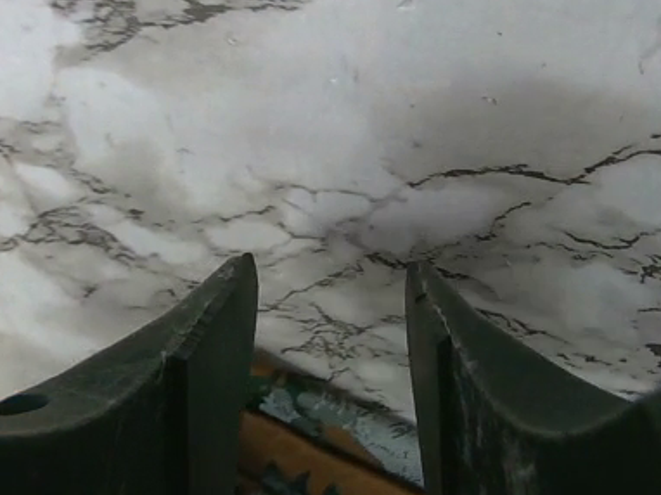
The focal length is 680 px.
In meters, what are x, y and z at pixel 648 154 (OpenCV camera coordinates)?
(0.061, -0.018, 0.126)

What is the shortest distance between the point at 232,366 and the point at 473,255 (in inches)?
2.33

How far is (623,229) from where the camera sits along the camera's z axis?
0.13 metres

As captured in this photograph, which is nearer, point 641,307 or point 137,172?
point 641,307

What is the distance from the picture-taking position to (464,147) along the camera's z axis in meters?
0.14

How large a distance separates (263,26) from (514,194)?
0.217 ft

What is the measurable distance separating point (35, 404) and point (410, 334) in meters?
0.07

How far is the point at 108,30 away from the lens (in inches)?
6.54

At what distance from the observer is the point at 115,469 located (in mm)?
66

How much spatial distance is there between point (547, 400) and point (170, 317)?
0.202 feet

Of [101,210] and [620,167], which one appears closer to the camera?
[620,167]

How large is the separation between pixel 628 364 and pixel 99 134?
0.14 metres

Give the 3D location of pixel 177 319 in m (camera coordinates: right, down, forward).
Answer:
(-0.024, 0.011, 0.110)

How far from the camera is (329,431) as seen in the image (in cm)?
18.2

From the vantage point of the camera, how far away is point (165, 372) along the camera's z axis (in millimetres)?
88

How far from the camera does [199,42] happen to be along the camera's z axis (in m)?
0.16

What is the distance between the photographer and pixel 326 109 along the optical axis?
150mm

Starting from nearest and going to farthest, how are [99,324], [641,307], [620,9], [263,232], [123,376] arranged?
[123,376] < [620,9] < [641,307] < [263,232] < [99,324]

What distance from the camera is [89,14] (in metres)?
0.17

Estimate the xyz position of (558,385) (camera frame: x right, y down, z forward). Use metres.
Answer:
(0.027, 0.016, 0.080)

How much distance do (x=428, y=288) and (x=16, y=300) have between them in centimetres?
15.9

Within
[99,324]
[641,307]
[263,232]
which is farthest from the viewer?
[99,324]
